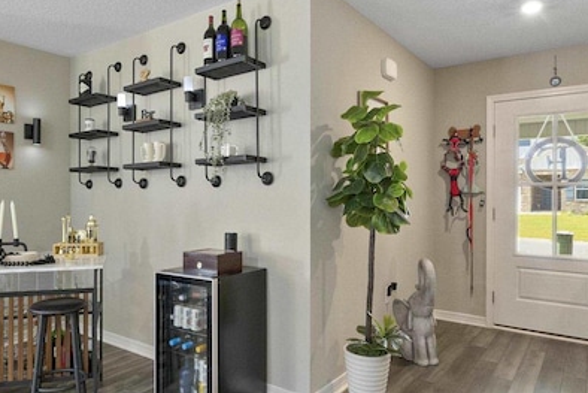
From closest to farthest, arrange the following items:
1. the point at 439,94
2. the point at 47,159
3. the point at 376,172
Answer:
the point at 376,172 → the point at 47,159 → the point at 439,94

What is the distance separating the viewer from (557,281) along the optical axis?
4357 mm

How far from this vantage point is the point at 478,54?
444 centimetres

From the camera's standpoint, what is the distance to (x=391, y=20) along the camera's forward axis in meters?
3.54

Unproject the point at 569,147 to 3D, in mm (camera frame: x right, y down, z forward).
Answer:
(2349, -429, 4286)

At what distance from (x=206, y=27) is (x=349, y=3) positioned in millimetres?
999

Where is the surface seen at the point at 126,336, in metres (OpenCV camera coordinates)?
(-1.42, 1.18, 3.84)

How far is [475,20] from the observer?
11.7 feet

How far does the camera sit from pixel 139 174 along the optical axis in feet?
12.2

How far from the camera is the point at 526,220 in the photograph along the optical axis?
4.48 metres

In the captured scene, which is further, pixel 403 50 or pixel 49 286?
pixel 403 50

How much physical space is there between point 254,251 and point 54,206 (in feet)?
7.30

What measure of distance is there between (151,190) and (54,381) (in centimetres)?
151

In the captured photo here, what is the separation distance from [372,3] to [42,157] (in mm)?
3045

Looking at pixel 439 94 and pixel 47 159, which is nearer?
pixel 47 159

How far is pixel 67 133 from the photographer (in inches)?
165

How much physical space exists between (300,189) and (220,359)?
1073mm

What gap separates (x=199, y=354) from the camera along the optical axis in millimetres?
2684

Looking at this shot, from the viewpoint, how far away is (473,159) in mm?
4689

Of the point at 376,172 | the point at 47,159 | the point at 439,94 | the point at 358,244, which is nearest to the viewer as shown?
the point at 376,172

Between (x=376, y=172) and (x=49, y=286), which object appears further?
(x=49, y=286)

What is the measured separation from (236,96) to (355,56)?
3.00ft

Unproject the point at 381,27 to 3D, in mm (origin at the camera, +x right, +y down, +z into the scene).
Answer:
(661, -1309, 3687)
